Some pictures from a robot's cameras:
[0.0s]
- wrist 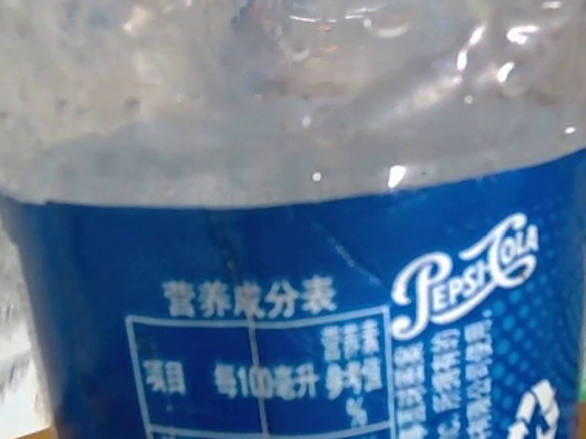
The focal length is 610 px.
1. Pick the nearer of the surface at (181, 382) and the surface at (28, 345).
surface at (181, 382)
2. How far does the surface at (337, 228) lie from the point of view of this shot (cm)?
3.2
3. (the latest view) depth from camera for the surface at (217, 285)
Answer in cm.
3.3
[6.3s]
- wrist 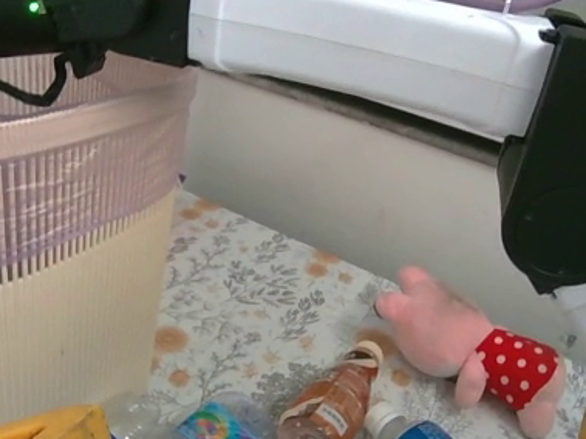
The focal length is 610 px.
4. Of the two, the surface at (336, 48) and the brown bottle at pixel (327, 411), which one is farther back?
brown bottle at pixel (327, 411)
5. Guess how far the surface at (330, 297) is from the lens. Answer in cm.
72.7
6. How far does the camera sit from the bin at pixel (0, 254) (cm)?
34.7
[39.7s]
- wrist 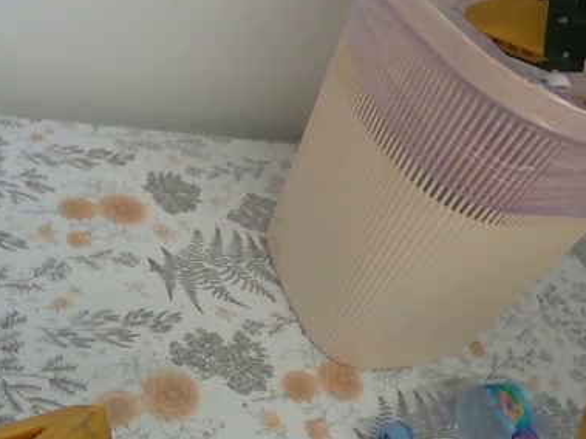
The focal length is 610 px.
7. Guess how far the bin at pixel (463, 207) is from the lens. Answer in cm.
40.6
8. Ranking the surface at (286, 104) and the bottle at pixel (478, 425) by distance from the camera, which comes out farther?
surface at (286, 104)
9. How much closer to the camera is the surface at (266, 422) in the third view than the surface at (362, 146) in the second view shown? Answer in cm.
41.1
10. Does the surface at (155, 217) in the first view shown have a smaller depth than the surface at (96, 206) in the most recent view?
Yes
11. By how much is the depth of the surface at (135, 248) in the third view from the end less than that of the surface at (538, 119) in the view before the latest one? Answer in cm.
23.6
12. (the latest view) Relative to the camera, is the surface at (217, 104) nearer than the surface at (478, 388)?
No
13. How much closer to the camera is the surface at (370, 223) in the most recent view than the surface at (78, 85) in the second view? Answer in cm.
8.0
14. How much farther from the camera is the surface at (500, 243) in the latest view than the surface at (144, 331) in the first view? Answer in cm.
39.4
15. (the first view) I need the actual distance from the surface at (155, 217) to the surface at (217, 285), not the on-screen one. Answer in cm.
0.5
